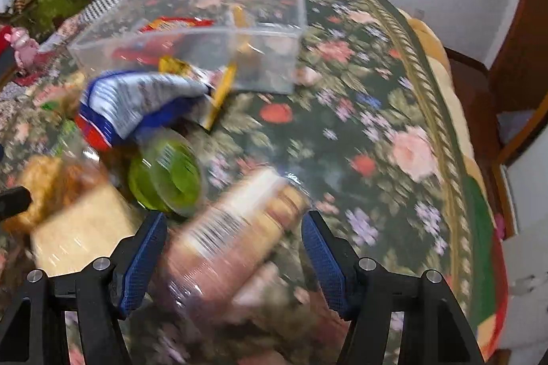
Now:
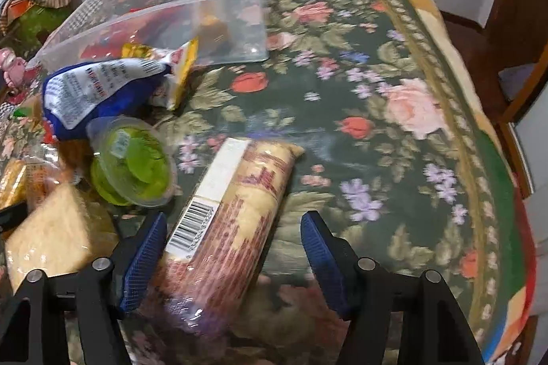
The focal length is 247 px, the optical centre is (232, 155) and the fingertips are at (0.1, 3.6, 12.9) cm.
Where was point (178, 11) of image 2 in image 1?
[219, 35]
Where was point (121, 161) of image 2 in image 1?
[166, 171]
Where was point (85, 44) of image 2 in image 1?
[117, 45]
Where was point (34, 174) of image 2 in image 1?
[69, 170]
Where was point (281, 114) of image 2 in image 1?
[302, 146]
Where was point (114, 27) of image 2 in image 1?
[153, 37]
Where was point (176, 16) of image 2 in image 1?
[213, 36]
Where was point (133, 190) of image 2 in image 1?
[172, 198]
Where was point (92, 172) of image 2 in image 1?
[130, 176]
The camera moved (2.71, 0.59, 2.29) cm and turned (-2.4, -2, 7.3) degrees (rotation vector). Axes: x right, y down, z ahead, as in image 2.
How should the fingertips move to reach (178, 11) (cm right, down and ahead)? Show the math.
In image 1: (219, 35)
Lens distortion: too large to triangulate
Depth ≈ 16.4 cm
Right of the camera ≈ -4.2 cm
Down from the camera ≈ -11.2 cm
From the fingertips = (right, down, depth) − fingertips = (-4.2, -11.2, 16.4) − (0.1, 3.6, 12.9) = (-4.3, -14.8, 3.5) cm
Would the fingertips close on that exact spot? no
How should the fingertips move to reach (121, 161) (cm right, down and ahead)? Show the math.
In image 1: (166, 171)
Lens distortion: too large to triangulate
Depth ≈ 12.7 cm
Right of the camera ≈ -6.1 cm
Down from the camera ≈ 0.3 cm
From the fingertips = (right, down, depth) − fingertips = (-6.1, 0.3, 12.7) − (0.1, 3.6, 12.9) = (-6.2, -3.3, -0.2) cm
Would the fingertips close on that exact spot? no
